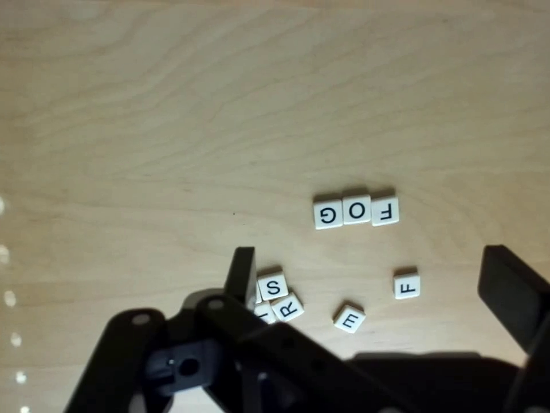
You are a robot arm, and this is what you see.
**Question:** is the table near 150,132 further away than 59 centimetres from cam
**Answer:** No

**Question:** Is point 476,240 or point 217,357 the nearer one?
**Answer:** It's point 217,357.

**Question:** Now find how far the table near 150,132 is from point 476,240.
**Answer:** I get 23.2 centimetres.

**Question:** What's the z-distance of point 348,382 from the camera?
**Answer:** Somewhere near 7.7 centimetres.

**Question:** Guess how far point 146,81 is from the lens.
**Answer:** About 23.7 centimetres from the camera.

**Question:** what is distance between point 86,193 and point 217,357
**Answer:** About 18.2 centimetres, straight-line.

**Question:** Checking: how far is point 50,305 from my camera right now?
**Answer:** Depth: 29.0 centimetres.

